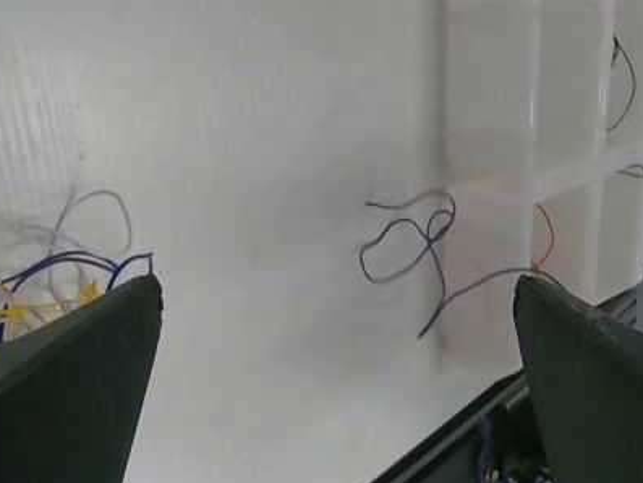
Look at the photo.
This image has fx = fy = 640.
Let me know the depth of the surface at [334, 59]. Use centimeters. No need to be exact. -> It's 40 centimeters away.
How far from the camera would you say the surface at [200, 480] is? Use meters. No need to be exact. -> Roughly 0.39 meters from the viewpoint.
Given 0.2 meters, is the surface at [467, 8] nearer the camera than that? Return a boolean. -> false
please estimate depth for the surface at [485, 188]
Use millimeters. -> That's 474 millimeters.
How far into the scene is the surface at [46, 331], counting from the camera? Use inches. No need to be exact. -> I'd estimate 4 inches.
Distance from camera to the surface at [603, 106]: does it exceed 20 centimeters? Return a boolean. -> true
